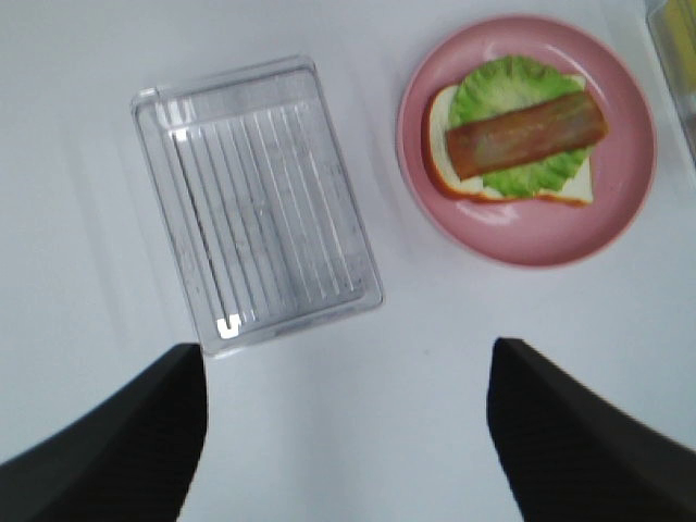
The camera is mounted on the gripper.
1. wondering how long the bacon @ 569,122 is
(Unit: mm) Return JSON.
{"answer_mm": 123}
